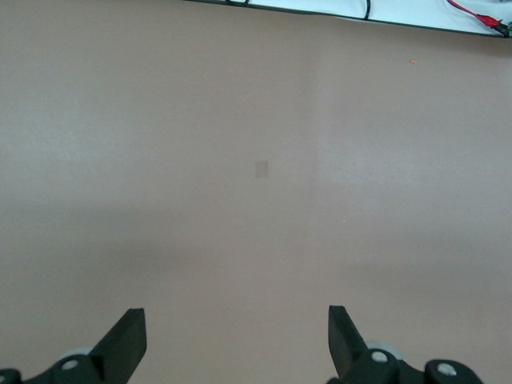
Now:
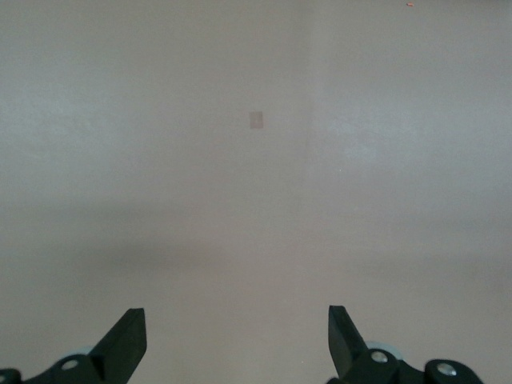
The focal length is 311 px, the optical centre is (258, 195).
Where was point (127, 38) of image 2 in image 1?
[137, 89]
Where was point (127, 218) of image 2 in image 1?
[129, 264]
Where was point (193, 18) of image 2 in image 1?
[202, 71]
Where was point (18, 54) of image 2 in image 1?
[30, 102]
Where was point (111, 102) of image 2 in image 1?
[119, 150]
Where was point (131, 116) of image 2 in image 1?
[138, 163]
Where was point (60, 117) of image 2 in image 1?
[67, 163]
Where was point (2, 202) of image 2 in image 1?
[4, 245]
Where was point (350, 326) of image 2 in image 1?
on the gripper
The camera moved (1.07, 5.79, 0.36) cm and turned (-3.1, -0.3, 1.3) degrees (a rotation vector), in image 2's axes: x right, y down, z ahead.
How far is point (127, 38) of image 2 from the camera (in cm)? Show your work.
Same point in image 1: (137, 89)
Lens distortion: small
Without the rotation = (137, 89) rotated by (3.1, 0.3, -1.3) degrees = (134, 73)
Parallax in y = 73 - 38 = 35 px
Pixels from centre = 73 - 195 = -122 px
Depth = (focal length * move down - pixels from centre * move ahead) / parallax = (311 * 5.79 - (-122) * 0.36) / 35 = (1800.69 - (-43.92)) / 35 = 1844.61 / 35 = 52.7 cm
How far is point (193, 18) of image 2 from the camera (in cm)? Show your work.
Same point in image 1: (202, 71)
Lens distortion: small
Without the rotation = (202, 71) rotated by (3.1, 0.3, -1.3) degrees = (199, 53)
Parallax in y = 53 - 18 = 35 px
Pixels from centre = 53 - 195 = -142 px
Depth = (focal length * move down - pixels from centre * move ahead) / parallax = (311 * 5.79 - (-142) * 0.36) / 35 = (1800.69 - (-51.12)) / 35 = 1851.81 / 35 = 52.9 cm
